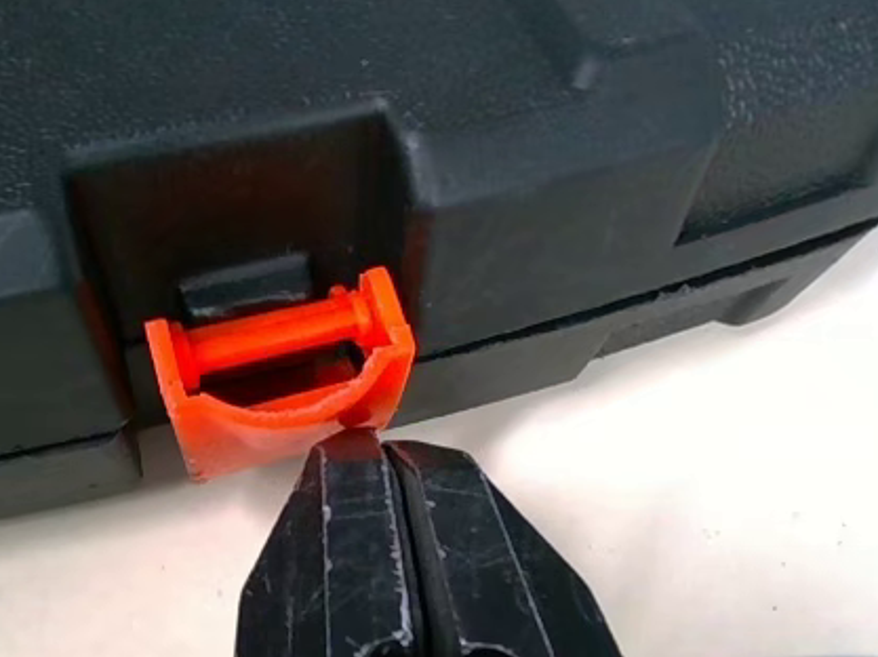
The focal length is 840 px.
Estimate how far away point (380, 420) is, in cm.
10.6
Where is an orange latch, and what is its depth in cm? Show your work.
Pixel: (230, 430)
Opposite edges: (164, 404), (412, 337)
Size in pixels = √((412 - 164)² + (404 - 337)²) = 257 px
Physical size ≈ 2.8 cm
Distance = focal length × physical size / size in pixels = 840 × 2.8 / 257 = 9.2 cm
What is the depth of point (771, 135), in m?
0.103
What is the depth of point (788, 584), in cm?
13.2
